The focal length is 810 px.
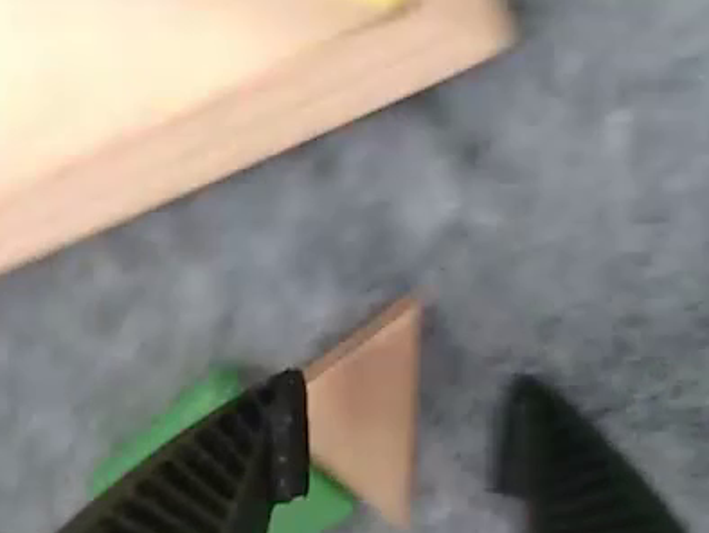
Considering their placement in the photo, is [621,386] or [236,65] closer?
[236,65]

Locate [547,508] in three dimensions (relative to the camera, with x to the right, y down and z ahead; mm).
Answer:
(24, 30, 99)

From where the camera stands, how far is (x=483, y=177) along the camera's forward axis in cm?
12.8

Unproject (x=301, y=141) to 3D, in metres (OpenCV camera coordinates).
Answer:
(-0.008, -0.018, 0.116)

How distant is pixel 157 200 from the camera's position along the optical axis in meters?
0.121

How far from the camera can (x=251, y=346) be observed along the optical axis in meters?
0.142

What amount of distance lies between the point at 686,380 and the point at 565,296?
2.8cm

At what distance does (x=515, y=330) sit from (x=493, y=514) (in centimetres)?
4.1

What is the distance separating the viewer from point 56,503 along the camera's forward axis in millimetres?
159

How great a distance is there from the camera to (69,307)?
14.0 centimetres

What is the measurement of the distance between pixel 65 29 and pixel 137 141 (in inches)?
0.73

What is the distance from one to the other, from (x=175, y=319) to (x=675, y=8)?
0.304 feet

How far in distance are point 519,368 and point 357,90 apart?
59mm

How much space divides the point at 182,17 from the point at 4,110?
32mm

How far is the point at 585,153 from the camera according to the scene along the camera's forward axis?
0.411 feet

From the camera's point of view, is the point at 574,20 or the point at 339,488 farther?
the point at 339,488

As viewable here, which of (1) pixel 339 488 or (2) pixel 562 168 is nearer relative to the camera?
(2) pixel 562 168

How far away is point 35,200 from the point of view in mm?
125

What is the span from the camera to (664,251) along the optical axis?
132 millimetres

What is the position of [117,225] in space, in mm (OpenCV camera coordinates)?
(-38, -7, 133)

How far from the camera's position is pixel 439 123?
12.4 centimetres
